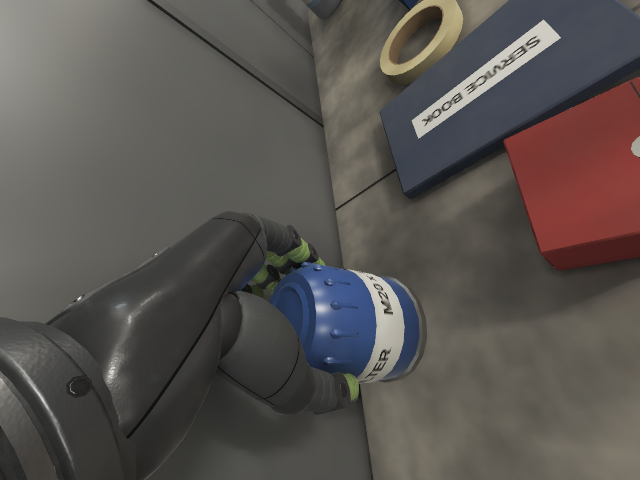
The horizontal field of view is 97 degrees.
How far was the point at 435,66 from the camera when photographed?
0.321 metres

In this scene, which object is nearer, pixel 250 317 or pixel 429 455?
pixel 250 317

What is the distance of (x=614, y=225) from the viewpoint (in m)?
0.151

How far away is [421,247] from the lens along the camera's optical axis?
11.33 inches

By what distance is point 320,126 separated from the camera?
1.617 feet

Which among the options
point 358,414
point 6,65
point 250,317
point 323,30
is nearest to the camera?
point 250,317

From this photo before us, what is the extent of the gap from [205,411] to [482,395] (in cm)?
20.2

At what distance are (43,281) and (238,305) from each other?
0.486ft

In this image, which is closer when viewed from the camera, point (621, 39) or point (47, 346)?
point (47, 346)

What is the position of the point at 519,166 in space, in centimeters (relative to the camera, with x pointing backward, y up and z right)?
(-19.4, 5.0, 13.7)

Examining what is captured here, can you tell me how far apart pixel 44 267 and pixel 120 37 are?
242mm

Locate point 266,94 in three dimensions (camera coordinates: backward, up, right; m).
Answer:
(-0.416, 0.213, -0.078)

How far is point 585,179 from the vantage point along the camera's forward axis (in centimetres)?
16.6

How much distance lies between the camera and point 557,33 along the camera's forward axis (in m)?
0.233

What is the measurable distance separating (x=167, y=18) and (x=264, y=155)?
193 millimetres

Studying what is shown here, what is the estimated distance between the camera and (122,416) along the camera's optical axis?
5.8cm

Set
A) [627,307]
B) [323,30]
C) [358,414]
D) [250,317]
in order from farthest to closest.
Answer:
1. [323,30]
2. [358,414]
3. [627,307]
4. [250,317]

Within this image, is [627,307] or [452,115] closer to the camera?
[627,307]

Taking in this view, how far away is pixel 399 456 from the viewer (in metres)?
0.247

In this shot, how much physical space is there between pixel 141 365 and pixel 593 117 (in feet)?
0.831

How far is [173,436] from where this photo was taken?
0.070 metres

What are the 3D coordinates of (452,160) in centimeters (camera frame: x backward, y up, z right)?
(-27.1, 7.6, 12.7)

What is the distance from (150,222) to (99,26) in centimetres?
20.5
